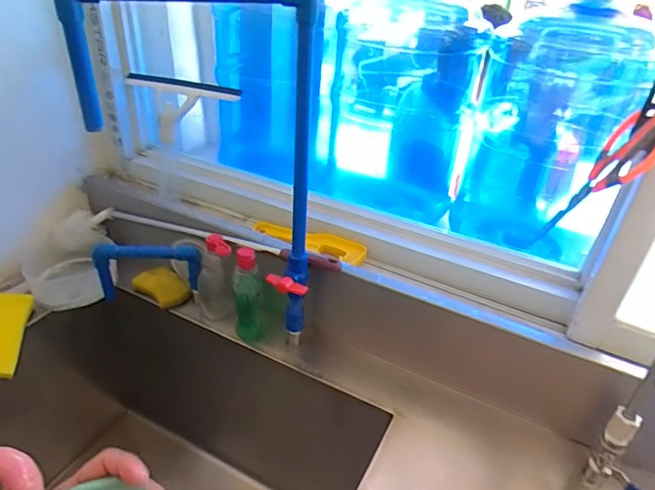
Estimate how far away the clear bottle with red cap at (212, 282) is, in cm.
82.5
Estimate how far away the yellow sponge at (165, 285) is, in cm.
88.7
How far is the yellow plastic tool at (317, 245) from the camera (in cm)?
80.1
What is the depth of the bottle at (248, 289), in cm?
77.4
